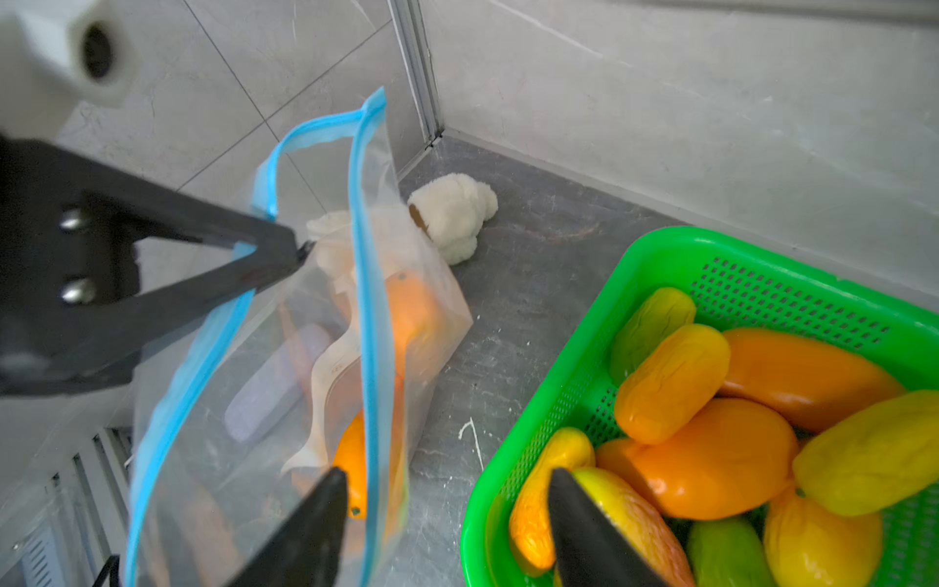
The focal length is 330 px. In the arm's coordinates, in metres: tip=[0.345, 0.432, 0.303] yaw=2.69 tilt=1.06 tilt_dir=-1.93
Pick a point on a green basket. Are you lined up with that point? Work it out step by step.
Green basket: pixel (548, 421)
Where the gripper would land if lowered vertically: (497, 512)
Offset right in the picture ≈ 0.051 m
Offset up in the picture ≈ 0.066 m
Picture right, in the arm's axes = (cos(yaw), sin(yaw)) = (cos(2.69), sin(2.69)) = (-0.900, 0.436)
Picture up, in the arm's axes = (-sin(yaw), cos(yaw)) = (-0.436, -0.900)
Move = offset right × picture right + offset up × picture up = 0.051 × (-0.900, 0.436) + 0.066 × (-0.436, -0.900) = (-0.075, -0.037) m
New position = tip + move = (0.345, 0.432) + (-0.075, -0.037) = (0.270, 0.395) m
Length of the move = √((-0.075)² + (-0.037)²) = 0.084 m
Lined up (within 0.02 m)? 0.084 ≥ 0.02, so no
